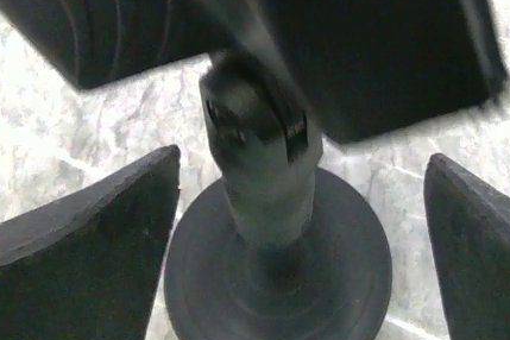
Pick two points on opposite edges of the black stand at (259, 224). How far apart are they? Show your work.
True size ≈ 10.3 cm
Edges: (187, 211), (389, 249)
Size in the image = √((389 - 187)² + (249 - 211)²) = 206 px
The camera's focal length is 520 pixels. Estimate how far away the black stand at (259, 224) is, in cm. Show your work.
Distance = focal length · true size / size in the image = 520 · 10.3 / 206 = 26.0 cm
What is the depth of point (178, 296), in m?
0.241
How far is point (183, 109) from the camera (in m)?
0.295
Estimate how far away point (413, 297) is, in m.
0.252
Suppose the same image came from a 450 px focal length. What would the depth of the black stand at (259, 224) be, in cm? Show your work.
Distance = focal length · true size / size in the image = 450 · 10.3 / 206 = 22.5 cm
